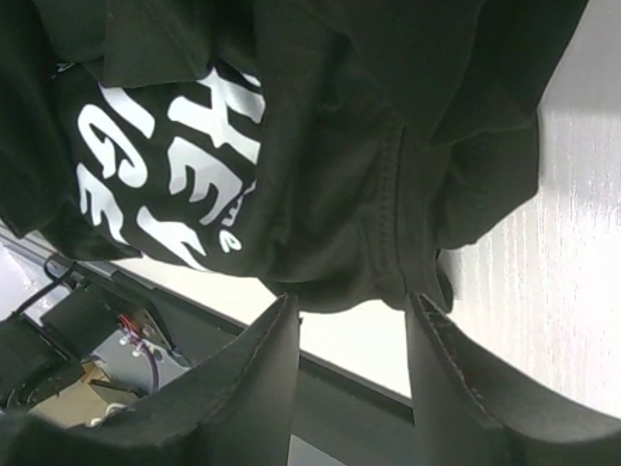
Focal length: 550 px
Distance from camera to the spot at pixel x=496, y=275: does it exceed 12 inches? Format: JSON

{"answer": false}

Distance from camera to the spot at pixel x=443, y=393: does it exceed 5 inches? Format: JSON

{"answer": false}

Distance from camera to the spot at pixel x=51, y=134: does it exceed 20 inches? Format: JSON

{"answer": false}

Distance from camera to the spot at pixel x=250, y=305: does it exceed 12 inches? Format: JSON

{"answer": true}

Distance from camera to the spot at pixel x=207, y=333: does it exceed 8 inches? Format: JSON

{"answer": true}

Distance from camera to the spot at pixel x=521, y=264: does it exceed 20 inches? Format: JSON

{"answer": false}

